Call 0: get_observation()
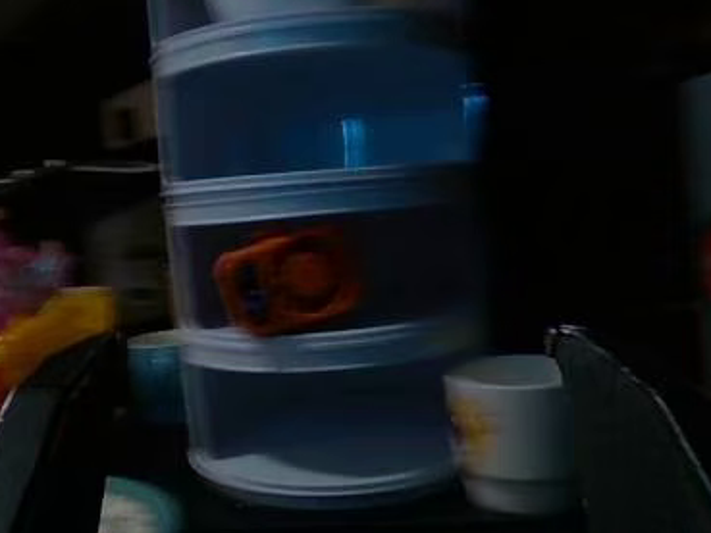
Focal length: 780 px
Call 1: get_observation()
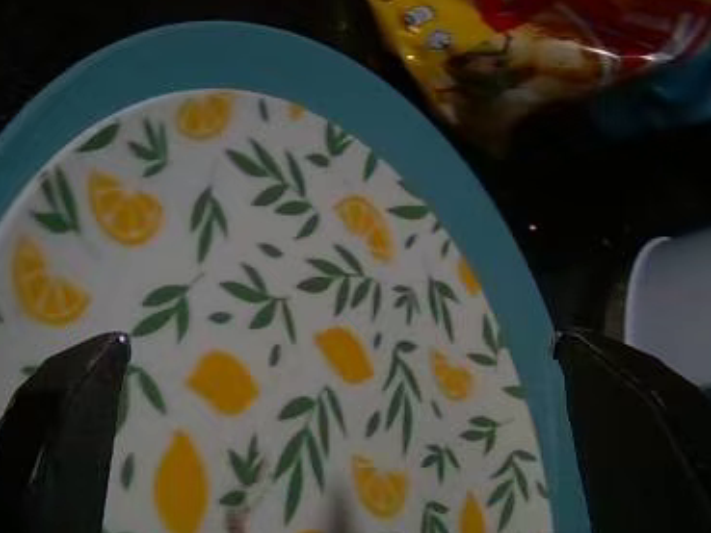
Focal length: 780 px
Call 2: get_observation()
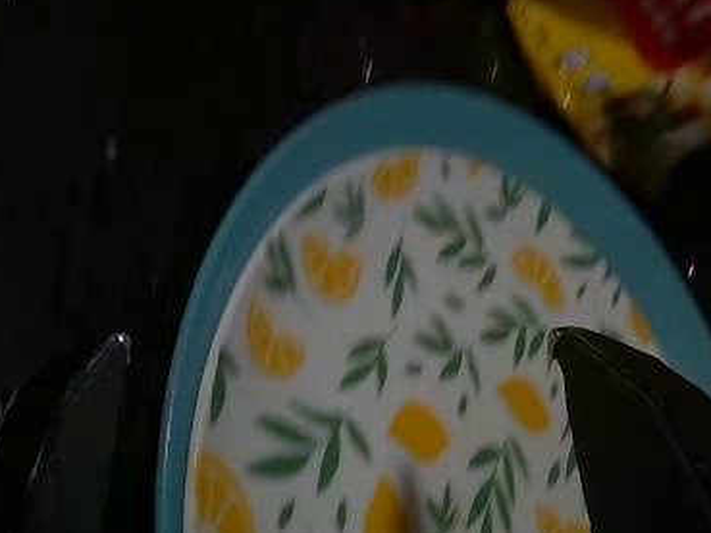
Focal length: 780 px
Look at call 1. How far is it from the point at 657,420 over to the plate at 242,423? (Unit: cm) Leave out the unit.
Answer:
10.1
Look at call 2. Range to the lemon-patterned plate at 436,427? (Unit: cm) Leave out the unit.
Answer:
18.2
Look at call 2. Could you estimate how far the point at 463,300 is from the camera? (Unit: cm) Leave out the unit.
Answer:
20.2
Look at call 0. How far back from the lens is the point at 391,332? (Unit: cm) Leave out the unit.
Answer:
49.7
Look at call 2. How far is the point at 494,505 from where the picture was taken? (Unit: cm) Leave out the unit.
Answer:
18.9
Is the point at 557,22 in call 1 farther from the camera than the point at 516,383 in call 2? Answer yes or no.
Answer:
Yes
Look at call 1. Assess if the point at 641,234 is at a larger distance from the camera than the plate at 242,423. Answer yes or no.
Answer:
Yes
